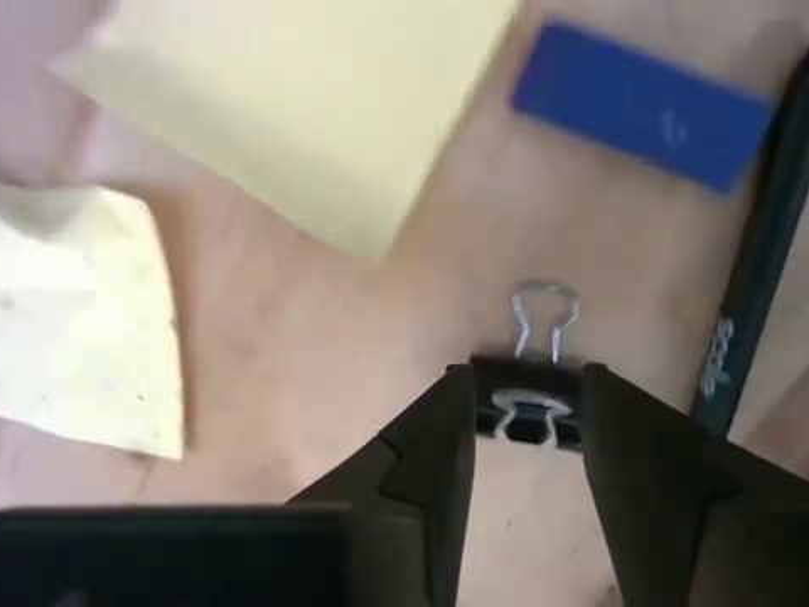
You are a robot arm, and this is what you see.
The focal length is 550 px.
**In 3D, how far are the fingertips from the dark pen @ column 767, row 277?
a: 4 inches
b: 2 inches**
b

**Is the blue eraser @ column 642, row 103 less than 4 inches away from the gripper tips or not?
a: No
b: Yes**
b

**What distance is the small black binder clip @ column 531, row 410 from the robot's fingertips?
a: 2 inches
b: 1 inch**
b

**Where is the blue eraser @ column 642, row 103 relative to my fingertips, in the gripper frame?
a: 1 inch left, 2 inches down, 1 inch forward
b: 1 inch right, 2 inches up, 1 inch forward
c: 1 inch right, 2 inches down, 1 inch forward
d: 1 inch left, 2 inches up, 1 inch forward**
b

